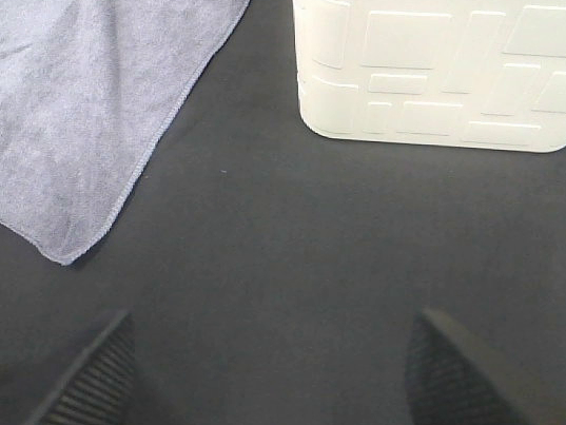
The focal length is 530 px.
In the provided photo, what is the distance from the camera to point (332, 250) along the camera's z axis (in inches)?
14.40

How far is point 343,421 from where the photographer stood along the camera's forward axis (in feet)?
1.007

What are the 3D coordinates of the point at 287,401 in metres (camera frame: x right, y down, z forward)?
(0.002, 0.111, 0.312)

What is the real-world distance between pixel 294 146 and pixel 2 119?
0.238 m

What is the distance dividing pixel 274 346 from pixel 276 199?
0.360ft

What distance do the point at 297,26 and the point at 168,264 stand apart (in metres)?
0.179

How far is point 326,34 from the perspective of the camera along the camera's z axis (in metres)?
0.324

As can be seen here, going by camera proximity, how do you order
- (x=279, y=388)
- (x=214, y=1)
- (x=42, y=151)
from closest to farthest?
(x=279, y=388) → (x=42, y=151) → (x=214, y=1)

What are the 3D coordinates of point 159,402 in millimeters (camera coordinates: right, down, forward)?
(-73, 112, 311)

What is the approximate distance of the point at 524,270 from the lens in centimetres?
35.9

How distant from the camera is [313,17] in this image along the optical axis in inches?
12.50

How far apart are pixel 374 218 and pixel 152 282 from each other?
0.530ft

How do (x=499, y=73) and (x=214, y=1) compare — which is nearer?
(x=499, y=73)

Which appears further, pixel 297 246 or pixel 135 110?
pixel 135 110

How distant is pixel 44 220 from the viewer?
1.238ft

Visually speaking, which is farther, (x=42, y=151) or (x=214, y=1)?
(x=214, y=1)

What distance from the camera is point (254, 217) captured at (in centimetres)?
38.0

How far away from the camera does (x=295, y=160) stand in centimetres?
40.7

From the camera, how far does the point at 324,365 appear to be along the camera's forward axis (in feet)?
1.062

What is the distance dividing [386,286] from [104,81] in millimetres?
290

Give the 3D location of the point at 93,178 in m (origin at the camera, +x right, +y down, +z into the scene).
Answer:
(-0.143, -0.026, 0.396)

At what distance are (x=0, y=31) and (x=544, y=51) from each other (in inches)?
17.87

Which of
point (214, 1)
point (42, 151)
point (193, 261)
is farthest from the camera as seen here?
point (214, 1)
